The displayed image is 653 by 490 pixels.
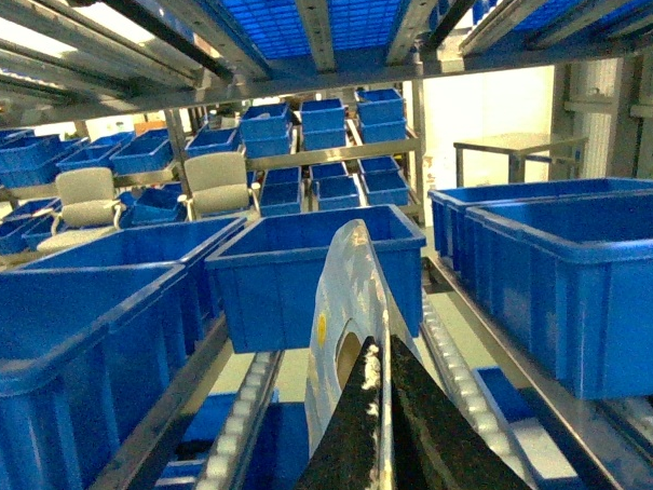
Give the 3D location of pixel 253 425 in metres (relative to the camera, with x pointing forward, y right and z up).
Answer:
(0.551, -0.093, -0.231)

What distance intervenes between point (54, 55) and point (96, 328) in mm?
543

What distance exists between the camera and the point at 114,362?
47.2 centimetres

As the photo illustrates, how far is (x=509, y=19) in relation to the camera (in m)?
0.720

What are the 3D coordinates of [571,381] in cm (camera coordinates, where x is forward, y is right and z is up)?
(45.4, 26.4, -14.8)

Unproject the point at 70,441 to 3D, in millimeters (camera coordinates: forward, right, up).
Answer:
(388, -228, -176)

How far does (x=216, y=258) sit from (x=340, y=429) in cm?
64.0

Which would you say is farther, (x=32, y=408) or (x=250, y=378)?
(x=250, y=378)

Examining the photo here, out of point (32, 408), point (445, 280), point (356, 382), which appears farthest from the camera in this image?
point (445, 280)

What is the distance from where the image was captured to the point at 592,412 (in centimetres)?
42.1

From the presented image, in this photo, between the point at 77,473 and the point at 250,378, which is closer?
the point at 77,473

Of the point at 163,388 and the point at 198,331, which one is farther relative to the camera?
the point at 198,331

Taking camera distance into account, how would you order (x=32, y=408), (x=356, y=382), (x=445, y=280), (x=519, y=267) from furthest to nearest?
1. (x=445, y=280)
2. (x=519, y=267)
3. (x=32, y=408)
4. (x=356, y=382)

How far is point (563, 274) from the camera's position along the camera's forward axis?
0.433m

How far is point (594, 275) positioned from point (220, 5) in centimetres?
59.0

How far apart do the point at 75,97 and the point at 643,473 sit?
3.754ft

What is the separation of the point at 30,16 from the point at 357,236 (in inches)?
23.07

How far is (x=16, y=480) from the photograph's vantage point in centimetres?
36.4

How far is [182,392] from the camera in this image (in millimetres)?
593

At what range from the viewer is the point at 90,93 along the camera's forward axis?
37.49 inches

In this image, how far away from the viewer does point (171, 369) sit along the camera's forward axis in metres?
0.614

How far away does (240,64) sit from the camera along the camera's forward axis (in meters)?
0.823
